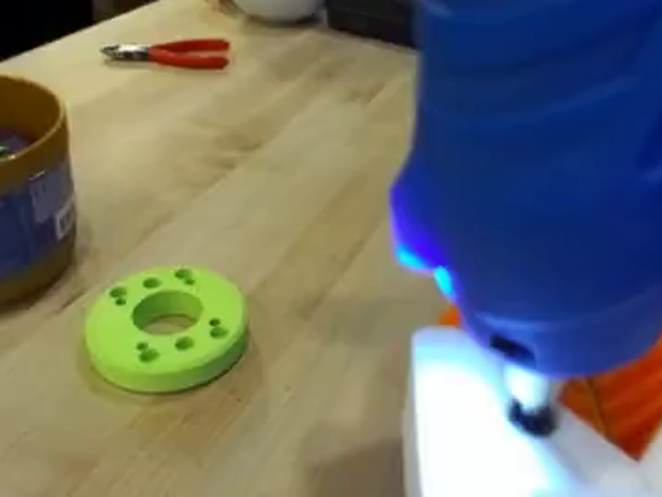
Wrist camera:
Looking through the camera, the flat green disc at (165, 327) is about 403 millimetres away.
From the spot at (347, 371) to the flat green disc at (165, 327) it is 110 millimetres.
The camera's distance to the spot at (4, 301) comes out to 413 millimetres.
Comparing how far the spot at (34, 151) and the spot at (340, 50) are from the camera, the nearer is the spot at (34, 151).
